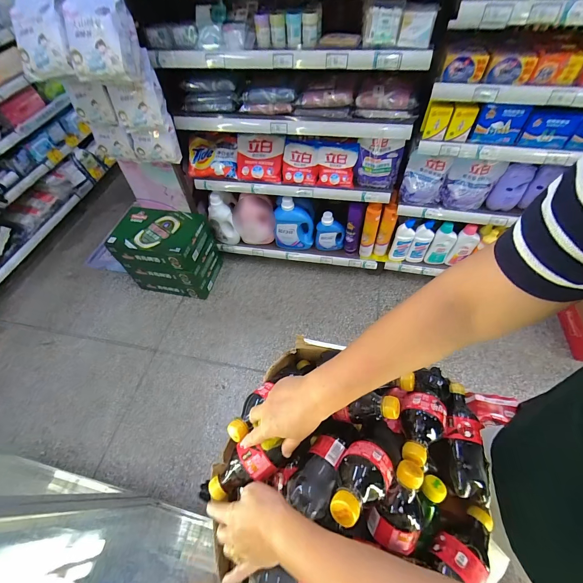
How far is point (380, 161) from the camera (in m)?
1.11
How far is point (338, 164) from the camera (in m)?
1.14
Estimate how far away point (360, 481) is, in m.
0.34
